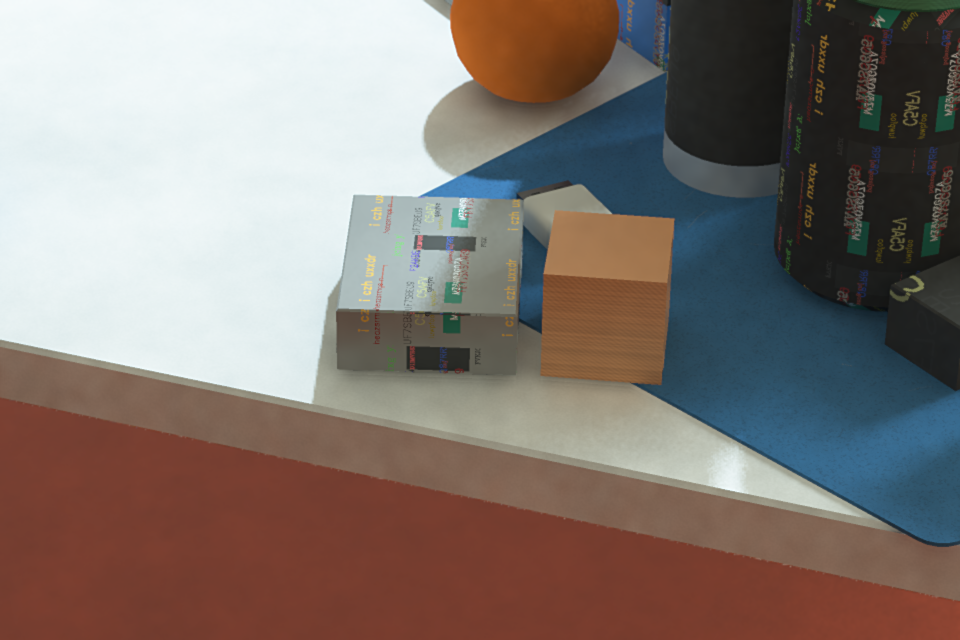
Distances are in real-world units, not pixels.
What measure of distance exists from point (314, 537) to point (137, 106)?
0.814 m

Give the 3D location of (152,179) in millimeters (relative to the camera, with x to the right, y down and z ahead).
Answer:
(-137, -59, 1243)

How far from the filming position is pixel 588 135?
4.185 ft

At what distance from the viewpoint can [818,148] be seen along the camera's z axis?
1131mm

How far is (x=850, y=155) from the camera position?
3.683 feet

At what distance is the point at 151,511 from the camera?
6.866ft

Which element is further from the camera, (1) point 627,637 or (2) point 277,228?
(1) point 627,637

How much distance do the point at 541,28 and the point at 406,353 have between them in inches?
7.98

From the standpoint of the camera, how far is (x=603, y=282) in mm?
1096

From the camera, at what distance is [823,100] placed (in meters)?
1.119

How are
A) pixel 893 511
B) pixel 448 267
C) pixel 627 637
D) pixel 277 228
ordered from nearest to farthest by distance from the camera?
pixel 893 511 < pixel 448 267 < pixel 277 228 < pixel 627 637

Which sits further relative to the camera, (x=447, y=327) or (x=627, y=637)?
(x=627, y=637)

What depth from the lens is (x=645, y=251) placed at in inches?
43.74

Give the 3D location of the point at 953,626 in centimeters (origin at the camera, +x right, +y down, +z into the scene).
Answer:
(31.9, 20.7, 199.8)

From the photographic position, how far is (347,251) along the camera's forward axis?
114.2cm

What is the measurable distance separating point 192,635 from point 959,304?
3.169ft

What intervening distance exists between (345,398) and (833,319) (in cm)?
19.7
